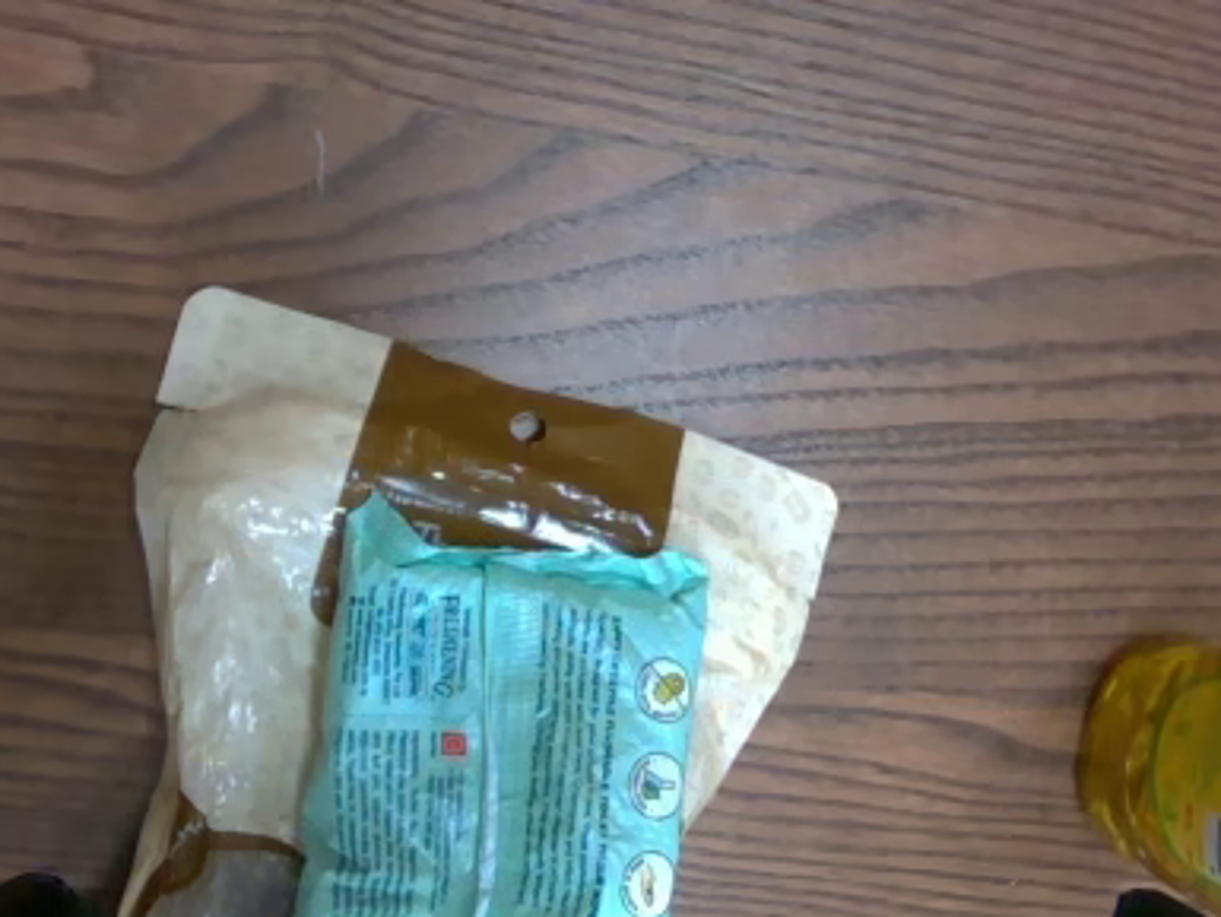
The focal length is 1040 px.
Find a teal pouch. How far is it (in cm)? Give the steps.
Position in the image: (496, 788)
Edge pixels: (302, 816), (673, 867)
Size in the image = sqrt((673 - 302)^2 + (867 - 816)^2) = 374 px
Physical size ≈ 7.4 cm
Depth = focal length * physical size / size in the image = 1040 * 7.4 / 374 = 20.6 cm
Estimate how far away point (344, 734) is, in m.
0.200
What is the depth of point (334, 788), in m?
0.201
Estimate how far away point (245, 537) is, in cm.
20.8
